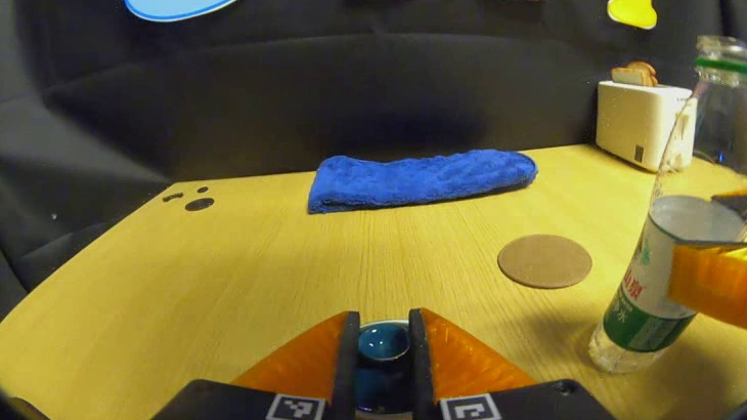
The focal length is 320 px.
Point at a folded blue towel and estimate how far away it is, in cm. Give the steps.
Pixel: (423, 179)
Edge pixels: (312, 186), (537, 169)
Apparent size = √((537 - 312)² + (186 - 169)²) = 226 px
Actual size ≈ 34.0 cm
Distance = focal length × actual size / apparent size = 320 × 34.0 / 226 = 48.1 cm
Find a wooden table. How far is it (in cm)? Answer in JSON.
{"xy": [213, 282], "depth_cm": 28.8}
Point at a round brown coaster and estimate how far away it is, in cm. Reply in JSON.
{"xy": [544, 261], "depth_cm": 27.1}
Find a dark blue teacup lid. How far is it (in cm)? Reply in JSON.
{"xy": [384, 345], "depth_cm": 11.7}
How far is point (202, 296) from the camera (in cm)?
26.4
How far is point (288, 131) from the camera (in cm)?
55.5
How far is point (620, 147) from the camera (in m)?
0.49
